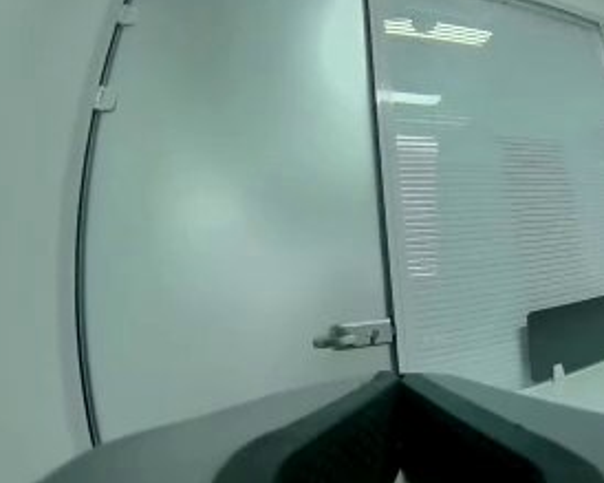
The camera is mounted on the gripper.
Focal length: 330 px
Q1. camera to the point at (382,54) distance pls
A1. roughly 0.960 metres

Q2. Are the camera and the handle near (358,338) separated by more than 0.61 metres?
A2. yes

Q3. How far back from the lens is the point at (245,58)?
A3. roughly 0.951 metres

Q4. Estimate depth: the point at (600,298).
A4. roughly 0.828 metres

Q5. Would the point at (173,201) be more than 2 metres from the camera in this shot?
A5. no

